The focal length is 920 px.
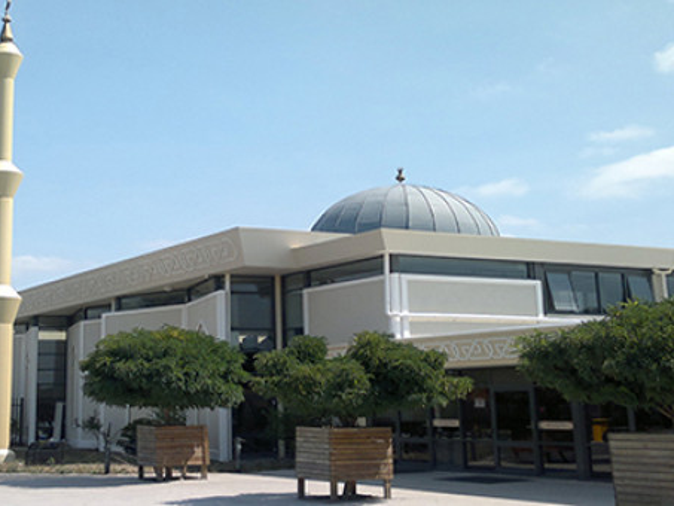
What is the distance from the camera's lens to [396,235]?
23850mm

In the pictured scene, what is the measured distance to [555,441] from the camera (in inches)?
798

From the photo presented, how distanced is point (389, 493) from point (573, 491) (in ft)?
11.8

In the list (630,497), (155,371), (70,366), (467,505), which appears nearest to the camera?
(630,497)

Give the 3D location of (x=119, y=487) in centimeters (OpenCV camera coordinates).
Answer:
(-465, 502, 1958)

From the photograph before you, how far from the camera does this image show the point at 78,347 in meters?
36.9

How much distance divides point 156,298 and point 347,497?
56.0 feet

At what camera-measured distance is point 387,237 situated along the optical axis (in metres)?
23.7

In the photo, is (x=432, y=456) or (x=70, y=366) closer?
(x=432, y=456)

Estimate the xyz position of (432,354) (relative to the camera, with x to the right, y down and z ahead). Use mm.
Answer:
(1708, 1834, 16710)

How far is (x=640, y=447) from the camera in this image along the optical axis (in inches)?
475

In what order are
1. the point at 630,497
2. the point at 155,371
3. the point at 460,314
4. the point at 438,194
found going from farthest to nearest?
the point at 438,194 → the point at 460,314 → the point at 155,371 → the point at 630,497

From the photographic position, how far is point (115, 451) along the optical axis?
31.8 meters

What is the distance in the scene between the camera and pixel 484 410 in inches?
869

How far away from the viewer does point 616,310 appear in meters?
12.5

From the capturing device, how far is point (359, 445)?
1607 centimetres

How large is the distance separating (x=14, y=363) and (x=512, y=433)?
29.4 m

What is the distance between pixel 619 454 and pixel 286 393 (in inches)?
246

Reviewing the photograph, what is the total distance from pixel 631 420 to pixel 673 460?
24.8 ft

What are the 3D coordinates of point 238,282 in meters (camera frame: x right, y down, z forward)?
(-2.95, 0.87, 27.63)

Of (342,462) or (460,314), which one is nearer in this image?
(342,462)

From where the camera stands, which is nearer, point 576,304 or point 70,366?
point 576,304

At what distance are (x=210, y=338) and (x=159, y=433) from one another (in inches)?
110
